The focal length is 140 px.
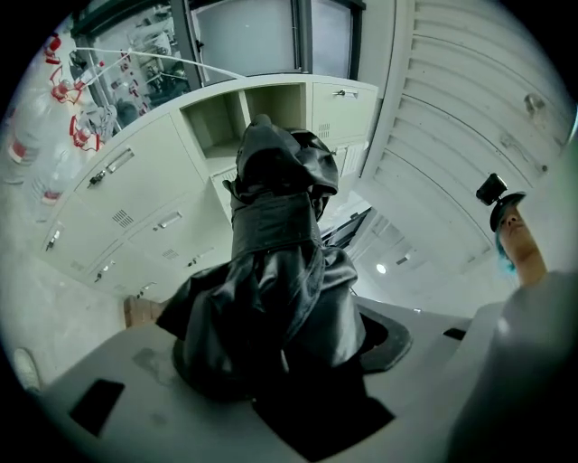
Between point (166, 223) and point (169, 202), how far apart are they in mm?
101

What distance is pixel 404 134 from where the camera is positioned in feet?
3.68

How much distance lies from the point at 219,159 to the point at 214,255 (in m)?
0.51

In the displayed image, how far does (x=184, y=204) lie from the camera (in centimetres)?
43.0

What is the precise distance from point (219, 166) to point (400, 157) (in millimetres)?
1990

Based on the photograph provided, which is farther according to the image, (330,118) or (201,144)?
(201,144)

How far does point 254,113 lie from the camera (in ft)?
2.04

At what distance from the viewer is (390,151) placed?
1.40 metres

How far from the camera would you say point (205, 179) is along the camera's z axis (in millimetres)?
422

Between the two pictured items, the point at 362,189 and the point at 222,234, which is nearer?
the point at 222,234

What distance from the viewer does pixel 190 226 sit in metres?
0.50

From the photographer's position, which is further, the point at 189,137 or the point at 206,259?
the point at 206,259

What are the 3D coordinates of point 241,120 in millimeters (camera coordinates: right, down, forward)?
(-193, -433, 433)

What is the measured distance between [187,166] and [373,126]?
1.90 meters

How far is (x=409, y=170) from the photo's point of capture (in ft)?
4.25

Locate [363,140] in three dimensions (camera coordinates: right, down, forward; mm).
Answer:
(454, -564, 701)

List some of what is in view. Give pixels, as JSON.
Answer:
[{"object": "umbrella", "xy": [275, 262]}]

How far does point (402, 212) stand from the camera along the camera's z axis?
160.4 cm
